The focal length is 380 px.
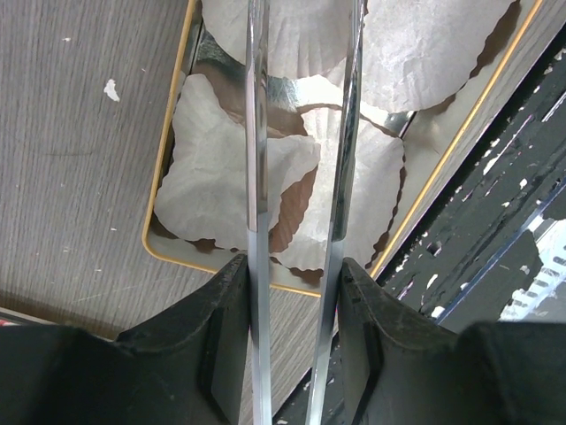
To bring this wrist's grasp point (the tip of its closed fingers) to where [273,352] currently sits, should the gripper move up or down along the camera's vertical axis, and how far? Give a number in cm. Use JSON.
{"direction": "down", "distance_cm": 9.2}

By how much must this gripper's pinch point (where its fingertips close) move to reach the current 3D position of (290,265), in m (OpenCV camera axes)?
(0.001, 0.010, 0.063)

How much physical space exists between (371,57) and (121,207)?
15.9cm

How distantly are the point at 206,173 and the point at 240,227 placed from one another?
36 millimetres

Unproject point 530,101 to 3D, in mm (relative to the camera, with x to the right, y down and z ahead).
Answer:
(137, -61, 205)

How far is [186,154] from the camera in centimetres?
19.2

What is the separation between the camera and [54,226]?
22.8 centimetres

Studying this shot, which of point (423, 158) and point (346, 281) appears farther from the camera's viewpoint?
point (423, 158)

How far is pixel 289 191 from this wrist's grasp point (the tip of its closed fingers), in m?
0.05

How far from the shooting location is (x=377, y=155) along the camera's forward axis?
0.658 ft

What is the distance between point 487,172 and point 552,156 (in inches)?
1.54

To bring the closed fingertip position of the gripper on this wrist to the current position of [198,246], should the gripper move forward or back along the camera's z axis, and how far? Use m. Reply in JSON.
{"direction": "forward", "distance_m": 0.051}

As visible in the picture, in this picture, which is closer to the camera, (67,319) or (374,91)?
(374,91)

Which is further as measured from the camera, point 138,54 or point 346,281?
point 138,54

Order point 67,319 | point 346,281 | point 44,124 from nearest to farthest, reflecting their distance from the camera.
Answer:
point 346,281, point 44,124, point 67,319

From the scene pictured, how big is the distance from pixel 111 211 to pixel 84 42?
9.1cm

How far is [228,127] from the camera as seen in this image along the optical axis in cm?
20.2

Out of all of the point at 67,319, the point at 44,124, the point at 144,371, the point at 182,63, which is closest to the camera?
the point at 144,371

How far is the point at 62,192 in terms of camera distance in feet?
0.71

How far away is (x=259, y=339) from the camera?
149 millimetres

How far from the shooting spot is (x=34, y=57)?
181 millimetres

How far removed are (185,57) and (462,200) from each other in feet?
0.59

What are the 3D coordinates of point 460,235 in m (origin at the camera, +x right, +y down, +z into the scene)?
(0.118, 0.015, 0.250)

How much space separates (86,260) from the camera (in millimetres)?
243

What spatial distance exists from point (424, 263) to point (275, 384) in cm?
16.4

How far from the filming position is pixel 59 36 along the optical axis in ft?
0.58

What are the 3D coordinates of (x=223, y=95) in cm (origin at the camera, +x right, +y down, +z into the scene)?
(-2.9, -5.7, 18.8)
